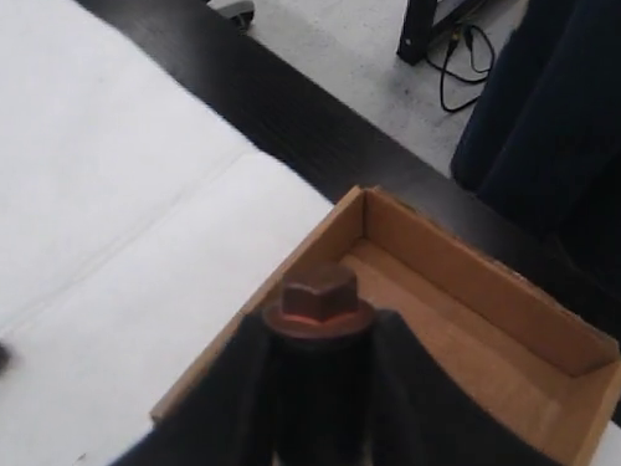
Query: How far back from the black sleeve at pixel <318, 426> is the open cardboard box at pixel <485, 286> along the optical axis? In millimeters, please. Return JSON.
Result: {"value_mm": 204}
Query: depth of the surface at <40, 277>
In millimeters, please. Return JSON.
Result: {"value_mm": 334}
Query: Is the surface at <57, 157> nearer the camera than the surface at <446, 10>, or is it the reverse? Return JSON.
Result: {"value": "surface at <57, 157>"}
Query: Which of these is closer to the viewer: the surface at <139, 26> or the surface at <581, 276>? Return JSON.
Result: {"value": "surface at <581, 276>"}
Query: distance camera the surface at <542, 394>
In millimeters, please. Return JSON.
Result: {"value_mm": 309}
Query: Let me know the depth of the surface at <601, 303>. In millimeters, please. Return JSON.
Result: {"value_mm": 338}
